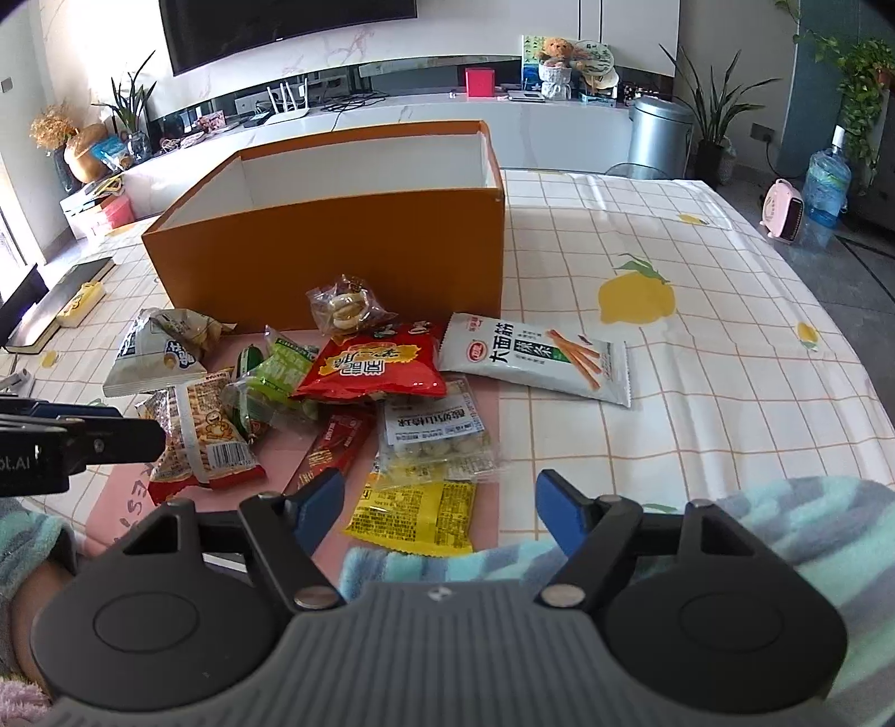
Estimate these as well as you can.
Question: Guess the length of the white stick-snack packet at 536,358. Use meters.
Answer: Approximately 0.139 meters

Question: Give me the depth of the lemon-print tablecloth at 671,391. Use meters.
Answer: Approximately 0.268 meters

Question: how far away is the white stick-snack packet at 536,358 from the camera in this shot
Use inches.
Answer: Approximately 11.3 inches

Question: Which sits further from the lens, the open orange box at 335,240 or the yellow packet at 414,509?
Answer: The open orange box

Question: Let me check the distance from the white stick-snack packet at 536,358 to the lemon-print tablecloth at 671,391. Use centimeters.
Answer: Approximately 10.2 centimeters

